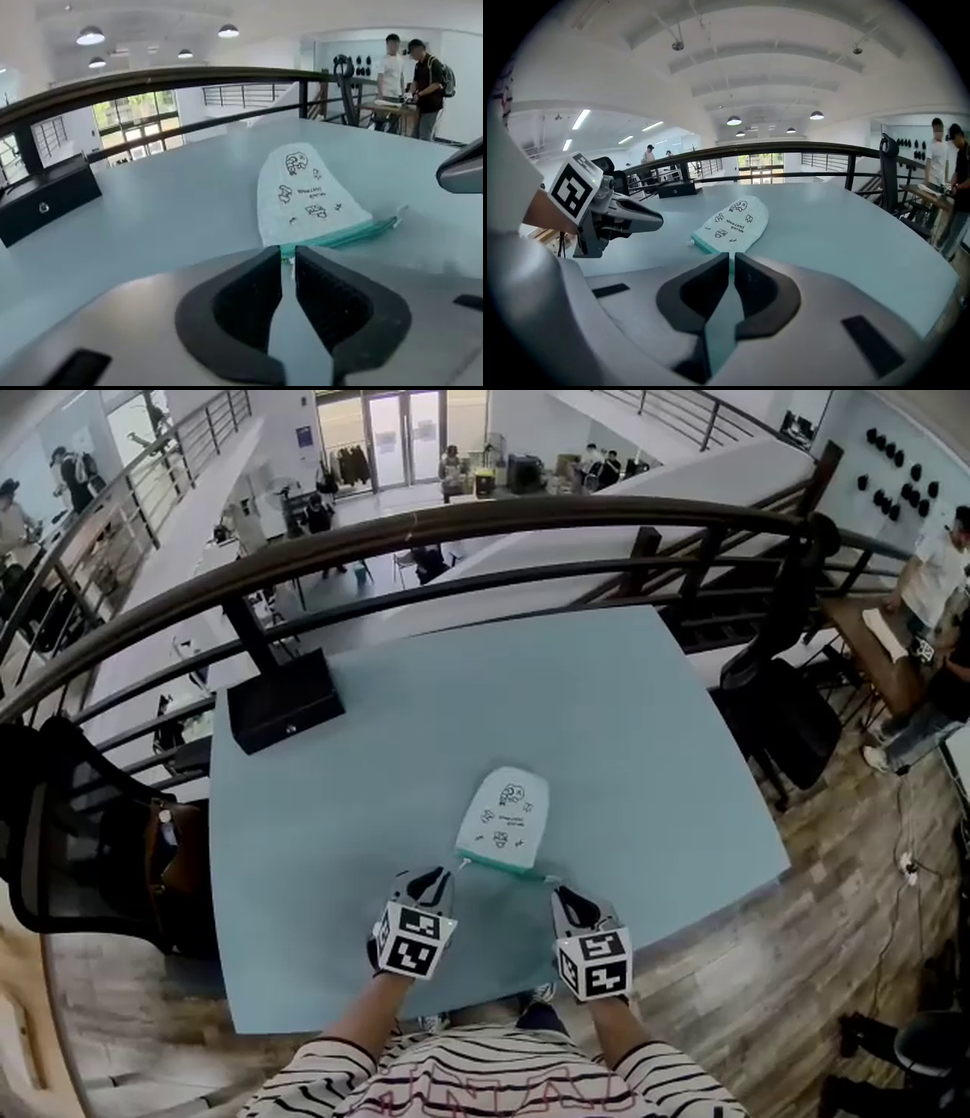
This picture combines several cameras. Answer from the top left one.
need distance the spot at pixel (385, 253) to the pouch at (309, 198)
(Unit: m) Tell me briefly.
Going straight from the spot at pixel (385, 253) to the pouch at (309, 198) covers 0.121 meters.
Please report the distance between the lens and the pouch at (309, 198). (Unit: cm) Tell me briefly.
From the viewpoint of this photo, the pouch at (309, 198) is 23.7 centimeters away.
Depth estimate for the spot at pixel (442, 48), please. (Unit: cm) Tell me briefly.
The distance between the lens and the spot at pixel (442, 48) is 131.4 centimeters.
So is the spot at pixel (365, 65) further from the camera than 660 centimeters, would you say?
No
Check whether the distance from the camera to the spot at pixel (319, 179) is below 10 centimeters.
No
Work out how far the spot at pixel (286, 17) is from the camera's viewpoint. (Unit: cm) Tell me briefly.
The z-distance from the camera to the spot at pixel (286, 17) is 322.9 centimeters.
